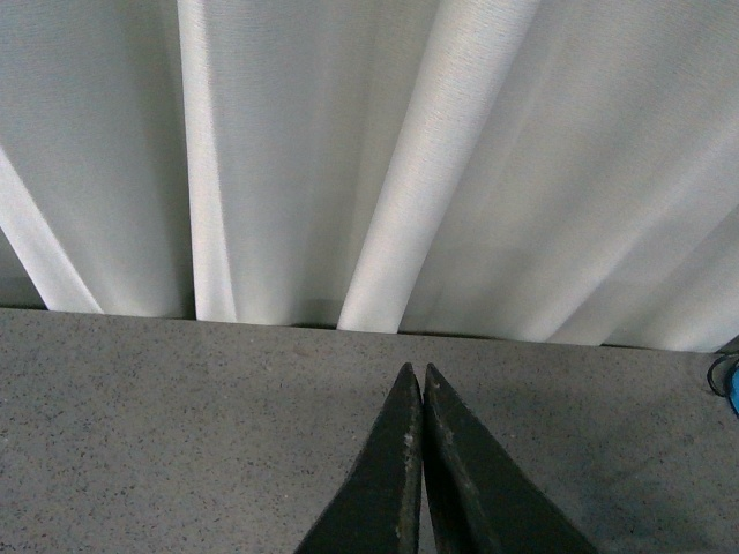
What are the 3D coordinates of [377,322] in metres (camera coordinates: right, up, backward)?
(0.007, -0.036, -0.426)

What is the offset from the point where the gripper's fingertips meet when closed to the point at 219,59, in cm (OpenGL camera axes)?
(-8.1, 12.9, -11.8)

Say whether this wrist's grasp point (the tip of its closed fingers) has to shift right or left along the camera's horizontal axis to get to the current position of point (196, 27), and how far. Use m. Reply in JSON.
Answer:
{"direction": "left", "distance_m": 0.087}

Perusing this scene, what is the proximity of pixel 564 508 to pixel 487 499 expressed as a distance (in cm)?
36.2

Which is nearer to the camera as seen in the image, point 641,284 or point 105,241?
point 105,241

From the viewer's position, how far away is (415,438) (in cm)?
7.5

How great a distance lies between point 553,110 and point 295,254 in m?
0.22

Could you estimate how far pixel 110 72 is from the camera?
0.26 meters

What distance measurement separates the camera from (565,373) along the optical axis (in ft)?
1.50

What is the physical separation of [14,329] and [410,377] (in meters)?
0.41

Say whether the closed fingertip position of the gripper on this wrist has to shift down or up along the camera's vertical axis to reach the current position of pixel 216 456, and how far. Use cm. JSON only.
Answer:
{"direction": "down", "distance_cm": 10.5}

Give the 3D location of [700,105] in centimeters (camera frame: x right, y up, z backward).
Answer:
(21.2, 11.4, -29.2)

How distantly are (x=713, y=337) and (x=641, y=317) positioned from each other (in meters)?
0.08

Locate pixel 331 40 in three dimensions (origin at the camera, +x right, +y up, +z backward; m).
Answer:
(-0.021, 0.134, -0.253)

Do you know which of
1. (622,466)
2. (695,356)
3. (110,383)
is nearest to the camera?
(110,383)

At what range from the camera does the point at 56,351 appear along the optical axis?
0.36 meters

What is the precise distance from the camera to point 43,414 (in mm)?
331

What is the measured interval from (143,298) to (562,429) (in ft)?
1.26

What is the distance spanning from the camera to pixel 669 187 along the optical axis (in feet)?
1.06

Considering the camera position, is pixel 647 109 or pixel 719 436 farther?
pixel 719 436

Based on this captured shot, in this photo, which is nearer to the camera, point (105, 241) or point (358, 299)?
point (105, 241)

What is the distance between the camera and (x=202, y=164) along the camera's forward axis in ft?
0.89

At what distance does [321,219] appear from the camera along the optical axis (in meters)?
0.37

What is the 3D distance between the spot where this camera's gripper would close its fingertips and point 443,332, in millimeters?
398

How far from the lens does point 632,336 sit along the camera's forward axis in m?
0.51

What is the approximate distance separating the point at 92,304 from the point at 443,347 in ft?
1.03

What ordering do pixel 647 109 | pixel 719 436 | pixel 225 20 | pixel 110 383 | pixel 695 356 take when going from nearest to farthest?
pixel 225 20 < pixel 647 109 < pixel 110 383 < pixel 719 436 < pixel 695 356
